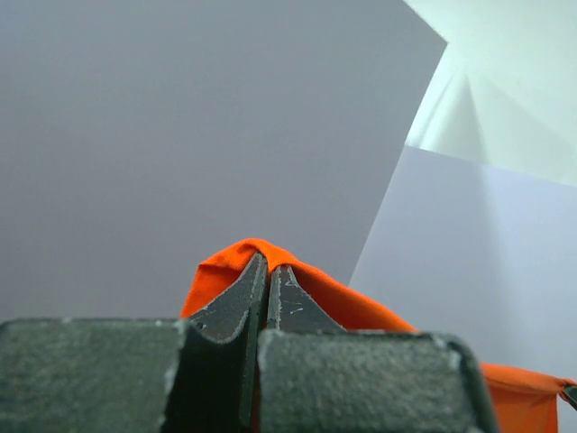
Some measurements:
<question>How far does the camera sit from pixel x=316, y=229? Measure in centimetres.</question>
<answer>103.3 cm</answer>
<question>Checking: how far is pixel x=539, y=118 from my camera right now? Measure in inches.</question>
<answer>33.3 in</answer>
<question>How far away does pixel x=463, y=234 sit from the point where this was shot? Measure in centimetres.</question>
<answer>93.2 cm</answer>
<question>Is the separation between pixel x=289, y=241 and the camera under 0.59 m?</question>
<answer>No</answer>
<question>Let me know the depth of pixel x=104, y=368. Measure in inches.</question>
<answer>1.2 in</answer>
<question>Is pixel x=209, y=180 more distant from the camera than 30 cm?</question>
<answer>Yes</answer>
